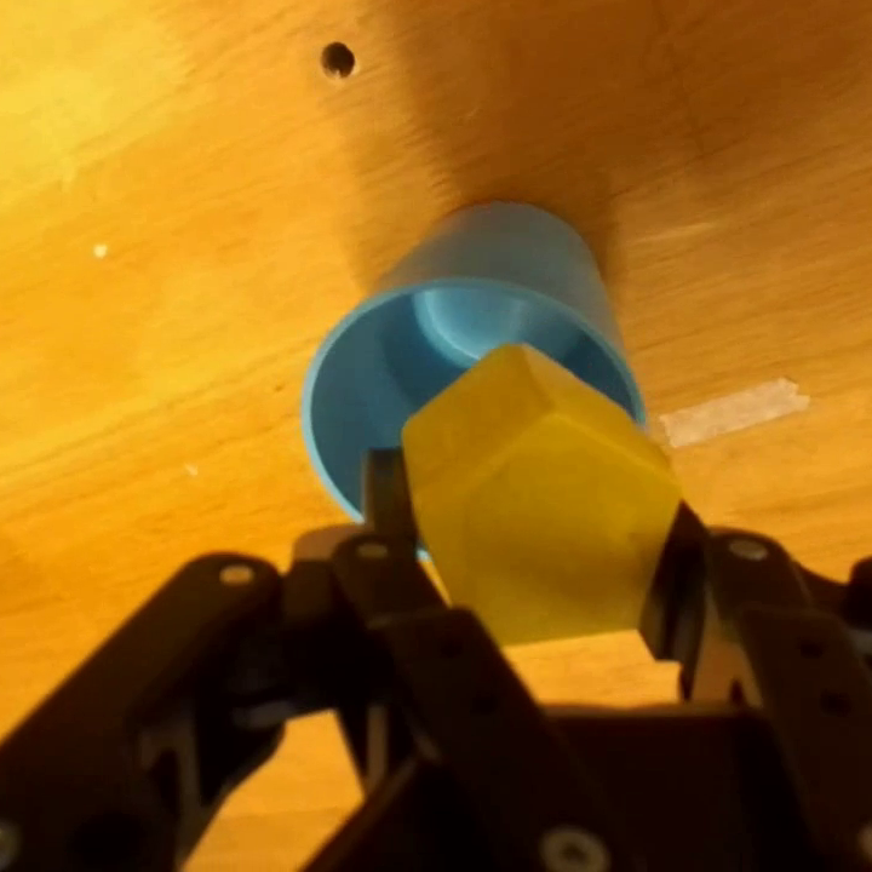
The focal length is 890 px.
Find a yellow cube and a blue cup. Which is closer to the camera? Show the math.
Yellow cube: at (540, 476), depth ~ 13.1 cm
Blue cup: at (497, 282), depth ~ 17.6 cm
Depths: 13.1 < 17.6
Answer: yellow cube
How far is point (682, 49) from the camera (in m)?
0.215
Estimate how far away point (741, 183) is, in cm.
22.8
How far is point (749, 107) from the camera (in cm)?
21.8
